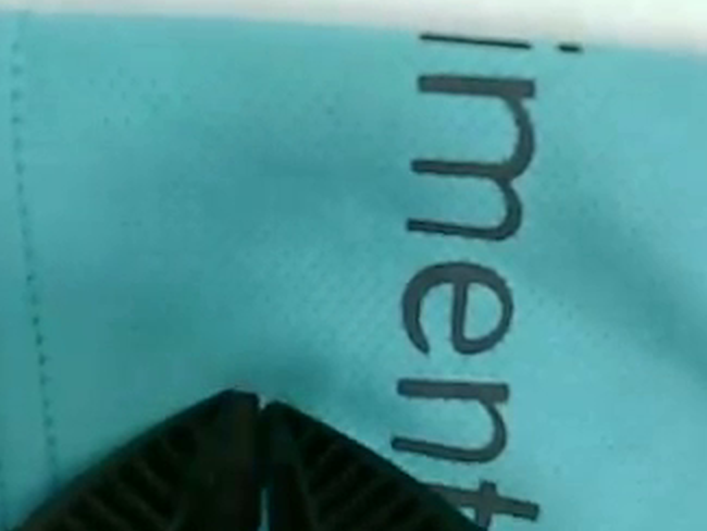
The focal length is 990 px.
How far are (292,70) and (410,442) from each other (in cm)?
4.8

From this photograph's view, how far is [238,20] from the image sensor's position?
0.391ft

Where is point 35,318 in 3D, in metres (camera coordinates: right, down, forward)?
(-0.038, 0.006, 0.116)

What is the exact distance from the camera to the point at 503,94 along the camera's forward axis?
11.5cm

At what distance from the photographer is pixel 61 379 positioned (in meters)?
0.12

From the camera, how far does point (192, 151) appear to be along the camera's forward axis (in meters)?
0.11

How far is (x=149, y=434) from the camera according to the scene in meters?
0.11

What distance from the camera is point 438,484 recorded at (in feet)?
0.41

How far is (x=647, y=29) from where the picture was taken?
126mm

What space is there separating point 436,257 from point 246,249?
0.075 feet

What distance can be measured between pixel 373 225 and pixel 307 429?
0.084 ft

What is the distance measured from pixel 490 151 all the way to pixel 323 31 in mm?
24

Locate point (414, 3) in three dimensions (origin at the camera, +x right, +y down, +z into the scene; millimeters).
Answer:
(7, -32, 122)

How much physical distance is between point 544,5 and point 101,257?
62mm

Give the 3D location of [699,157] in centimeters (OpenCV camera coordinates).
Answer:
(4.1, -1.3, 12.1)

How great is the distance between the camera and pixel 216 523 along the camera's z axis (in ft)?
0.36

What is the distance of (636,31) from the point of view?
12.6 centimetres
